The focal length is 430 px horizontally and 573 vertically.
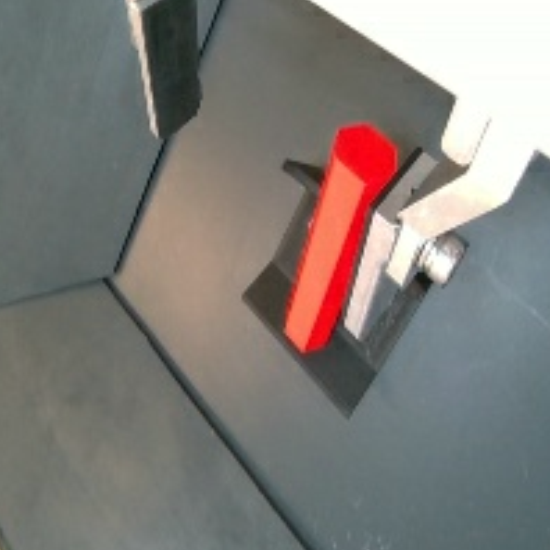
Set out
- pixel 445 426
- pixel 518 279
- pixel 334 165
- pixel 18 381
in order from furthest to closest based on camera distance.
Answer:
pixel 18 381 → pixel 445 426 → pixel 518 279 → pixel 334 165

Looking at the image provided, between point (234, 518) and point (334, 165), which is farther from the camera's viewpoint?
point (234, 518)

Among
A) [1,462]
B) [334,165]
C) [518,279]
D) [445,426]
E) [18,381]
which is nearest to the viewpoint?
[334,165]

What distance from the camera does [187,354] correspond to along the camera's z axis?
18.23 inches

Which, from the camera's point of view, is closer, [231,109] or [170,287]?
[231,109]

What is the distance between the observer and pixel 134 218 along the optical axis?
1.579ft

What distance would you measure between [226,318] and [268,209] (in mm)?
94

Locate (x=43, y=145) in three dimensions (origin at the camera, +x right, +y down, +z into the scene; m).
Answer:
(-0.235, -0.099, 0.421)

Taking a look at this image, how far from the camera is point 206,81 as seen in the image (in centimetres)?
42.6

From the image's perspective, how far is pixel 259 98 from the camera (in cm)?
40.5

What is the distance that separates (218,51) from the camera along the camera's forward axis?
419mm

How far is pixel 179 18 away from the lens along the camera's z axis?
136mm

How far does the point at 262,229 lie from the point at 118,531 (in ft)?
0.849

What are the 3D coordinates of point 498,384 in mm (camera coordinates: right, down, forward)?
(169, 63, 341)

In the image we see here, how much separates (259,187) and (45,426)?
0.289 meters

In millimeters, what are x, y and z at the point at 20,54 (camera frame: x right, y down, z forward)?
(-237, -155, 386)

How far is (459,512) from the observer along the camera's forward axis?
0.360 metres

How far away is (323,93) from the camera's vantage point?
380 mm

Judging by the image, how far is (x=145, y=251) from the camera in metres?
0.476

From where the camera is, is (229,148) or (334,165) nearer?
(334,165)

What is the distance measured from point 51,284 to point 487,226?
17.43 inches

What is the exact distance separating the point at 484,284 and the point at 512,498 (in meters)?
0.125

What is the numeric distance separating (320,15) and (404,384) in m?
0.245
